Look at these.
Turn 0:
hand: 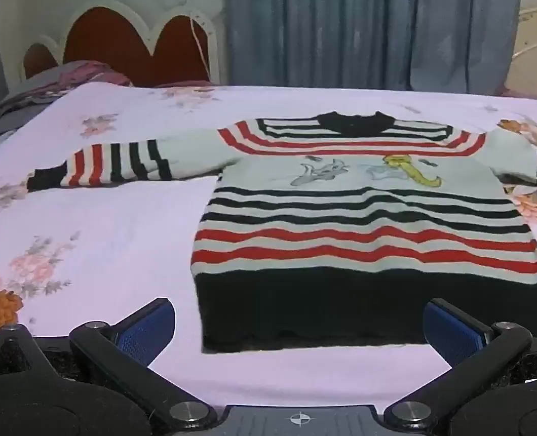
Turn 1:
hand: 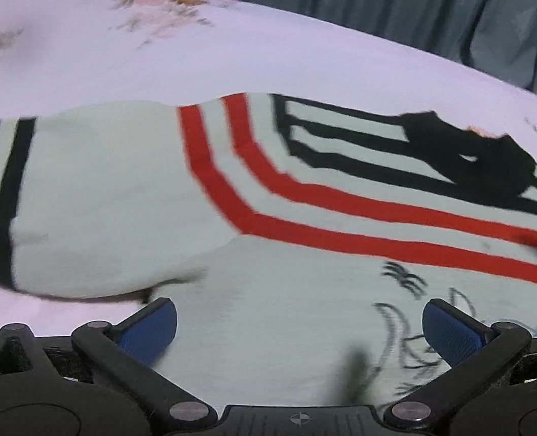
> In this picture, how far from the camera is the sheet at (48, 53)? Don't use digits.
thirty-five centimetres
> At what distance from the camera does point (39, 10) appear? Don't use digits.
forty-two centimetres
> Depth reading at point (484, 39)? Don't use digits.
one hundred twenty-three centimetres
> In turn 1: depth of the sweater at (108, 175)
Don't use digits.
twenty-four centimetres
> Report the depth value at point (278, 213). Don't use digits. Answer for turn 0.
forty-nine centimetres
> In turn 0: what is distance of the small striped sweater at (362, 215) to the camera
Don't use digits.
forty-seven centimetres
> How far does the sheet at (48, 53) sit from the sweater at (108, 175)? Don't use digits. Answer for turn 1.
twenty-four centimetres
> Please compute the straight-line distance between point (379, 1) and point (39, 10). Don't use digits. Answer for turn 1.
one hundred twenty-nine centimetres
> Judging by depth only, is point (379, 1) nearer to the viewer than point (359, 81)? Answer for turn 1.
no
